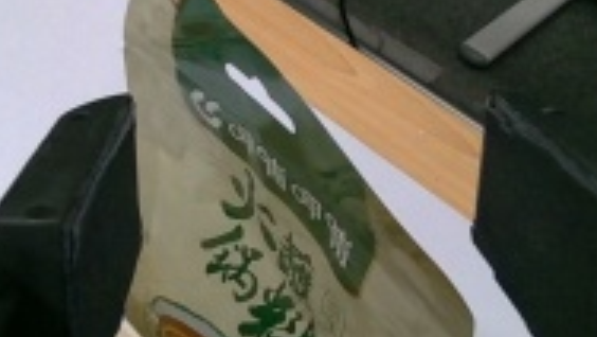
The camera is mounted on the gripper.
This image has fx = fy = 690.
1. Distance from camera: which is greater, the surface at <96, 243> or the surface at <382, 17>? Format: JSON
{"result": "surface at <382, 17>"}
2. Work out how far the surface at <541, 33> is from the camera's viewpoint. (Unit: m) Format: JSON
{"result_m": 1.552}
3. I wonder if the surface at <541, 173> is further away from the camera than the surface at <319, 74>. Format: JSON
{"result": false}
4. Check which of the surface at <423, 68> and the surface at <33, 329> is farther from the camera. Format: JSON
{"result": "surface at <423, 68>"}
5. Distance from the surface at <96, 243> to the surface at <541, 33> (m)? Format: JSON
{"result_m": 1.611}
